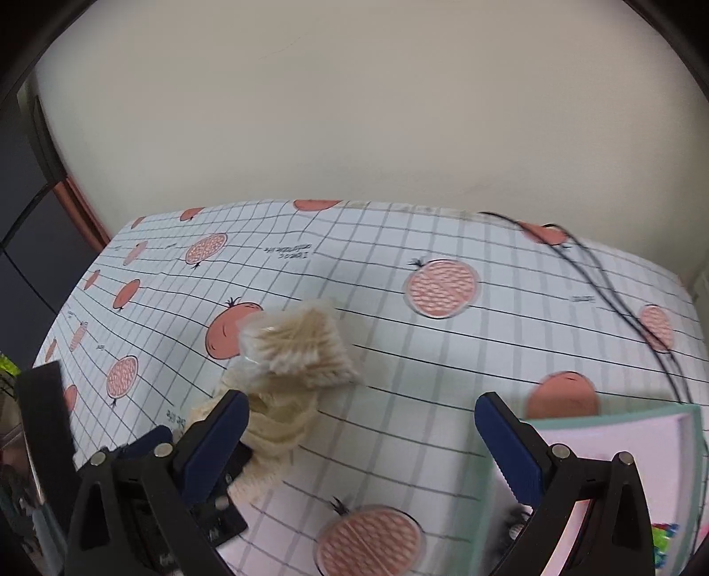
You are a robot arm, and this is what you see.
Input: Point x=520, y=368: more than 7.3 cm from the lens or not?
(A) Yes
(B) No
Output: A
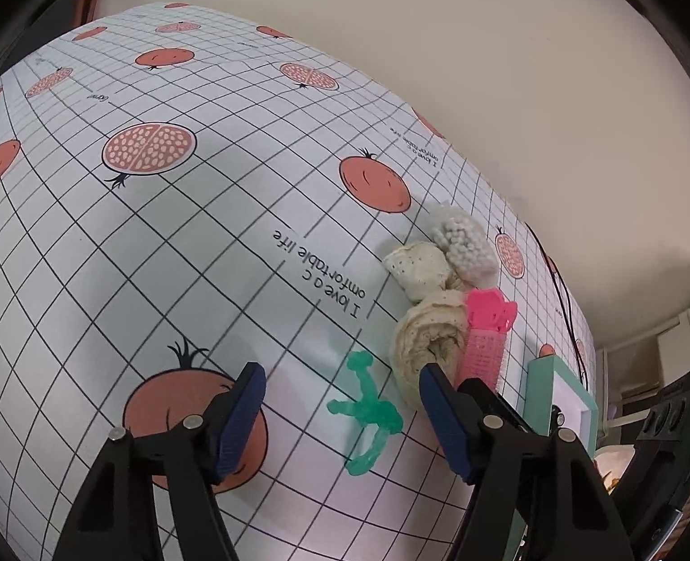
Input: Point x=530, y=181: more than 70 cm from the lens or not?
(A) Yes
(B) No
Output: B
